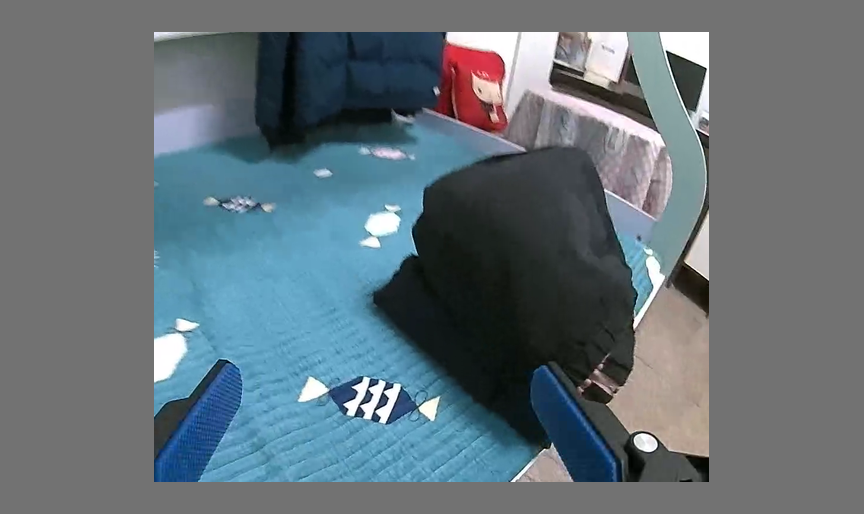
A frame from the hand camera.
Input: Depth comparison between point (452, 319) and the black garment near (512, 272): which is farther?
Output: point (452, 319)
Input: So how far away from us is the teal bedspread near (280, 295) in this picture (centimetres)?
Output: 53.3
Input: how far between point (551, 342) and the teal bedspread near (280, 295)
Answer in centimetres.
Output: 40.6
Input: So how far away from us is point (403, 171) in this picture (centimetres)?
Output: 99.7
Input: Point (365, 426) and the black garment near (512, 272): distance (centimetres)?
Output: 25.0
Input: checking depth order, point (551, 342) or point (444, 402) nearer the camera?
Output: point (551, 342)
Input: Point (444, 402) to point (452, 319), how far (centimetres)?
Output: 14.3
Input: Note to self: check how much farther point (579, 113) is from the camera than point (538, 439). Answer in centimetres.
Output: 53.9
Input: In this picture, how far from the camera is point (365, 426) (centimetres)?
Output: 38.9
